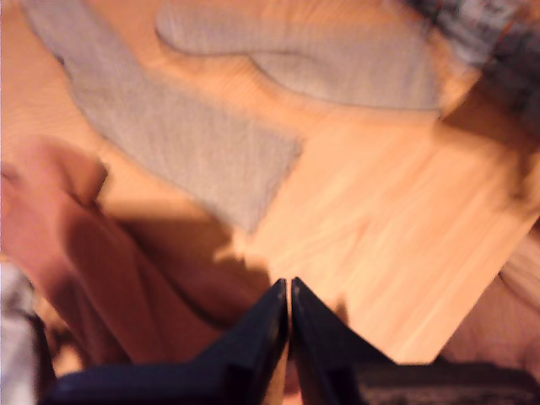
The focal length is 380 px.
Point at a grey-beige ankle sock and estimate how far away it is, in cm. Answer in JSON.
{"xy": [231, 160], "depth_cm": 29.0}
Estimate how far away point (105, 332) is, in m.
0.214
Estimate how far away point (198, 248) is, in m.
0.270
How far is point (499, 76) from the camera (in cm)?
34.0
